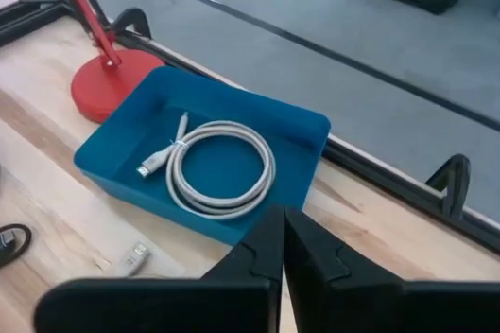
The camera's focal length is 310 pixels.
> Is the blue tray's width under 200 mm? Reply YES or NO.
NO.
